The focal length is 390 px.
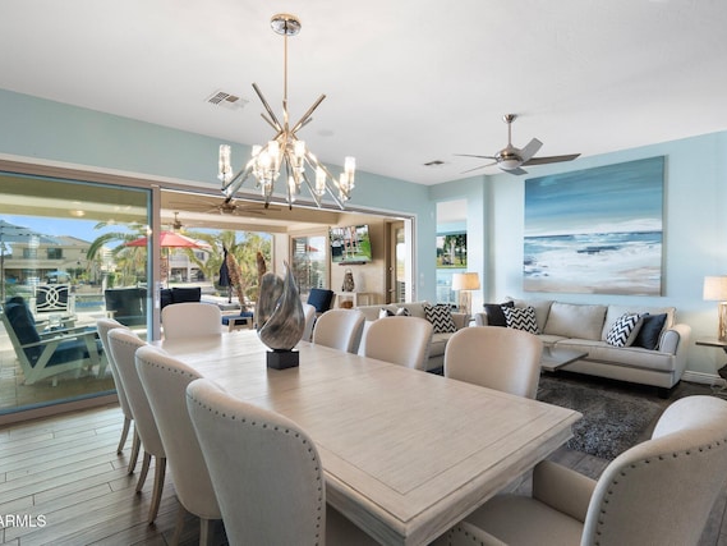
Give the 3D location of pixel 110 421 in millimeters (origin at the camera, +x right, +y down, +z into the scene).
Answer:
(-2082, 1220, 3207)

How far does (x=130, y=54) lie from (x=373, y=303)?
5.94 meters

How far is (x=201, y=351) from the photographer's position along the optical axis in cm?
246

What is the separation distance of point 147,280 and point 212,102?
6.11ft

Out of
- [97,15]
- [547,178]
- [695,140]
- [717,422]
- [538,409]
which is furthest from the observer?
[547,178]

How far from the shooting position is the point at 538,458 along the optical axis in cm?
118

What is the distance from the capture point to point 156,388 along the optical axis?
4.30ft

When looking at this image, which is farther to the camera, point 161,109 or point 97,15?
point 161,109

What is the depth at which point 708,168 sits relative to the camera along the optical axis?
13.7 ft

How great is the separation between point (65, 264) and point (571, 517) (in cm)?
413

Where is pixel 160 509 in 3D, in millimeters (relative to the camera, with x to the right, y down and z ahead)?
(-1058, 1231, 2029)

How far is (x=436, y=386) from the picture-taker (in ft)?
5.58

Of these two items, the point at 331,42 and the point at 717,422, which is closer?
the point at 717,422

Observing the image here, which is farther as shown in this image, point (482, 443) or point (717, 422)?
point (482, 443)

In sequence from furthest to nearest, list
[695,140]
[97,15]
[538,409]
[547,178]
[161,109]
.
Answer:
[547,178] > [695,140] > [161,109] > [97,15] > [538,409]

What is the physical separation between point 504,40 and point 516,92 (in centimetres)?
81

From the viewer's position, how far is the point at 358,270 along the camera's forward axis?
8203 millimetres

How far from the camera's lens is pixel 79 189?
11.6 feet

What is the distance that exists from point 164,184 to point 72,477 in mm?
2680

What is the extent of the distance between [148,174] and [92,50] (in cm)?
138

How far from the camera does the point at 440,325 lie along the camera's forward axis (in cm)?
487

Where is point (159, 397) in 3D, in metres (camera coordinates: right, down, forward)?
(-0.69, 0.42, 1.32)

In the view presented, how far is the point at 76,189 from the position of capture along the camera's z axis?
353cm
